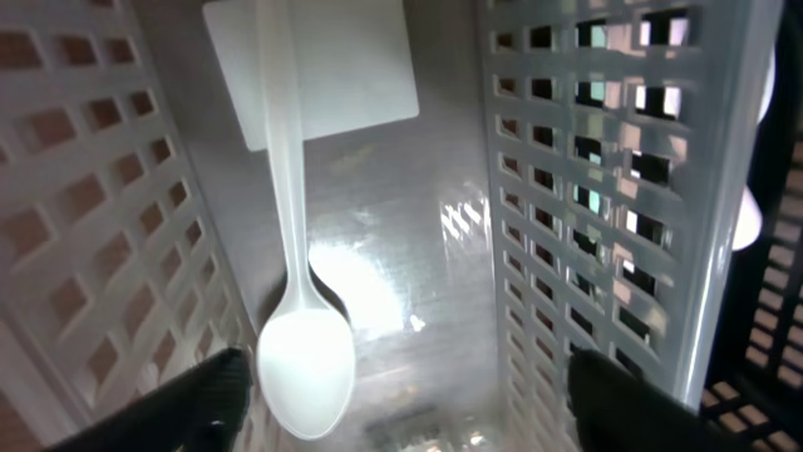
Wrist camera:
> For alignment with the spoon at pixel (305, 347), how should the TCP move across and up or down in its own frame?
left 40 millimeters, down 46 millimeters
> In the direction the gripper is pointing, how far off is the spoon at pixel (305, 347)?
around 58 millimeters
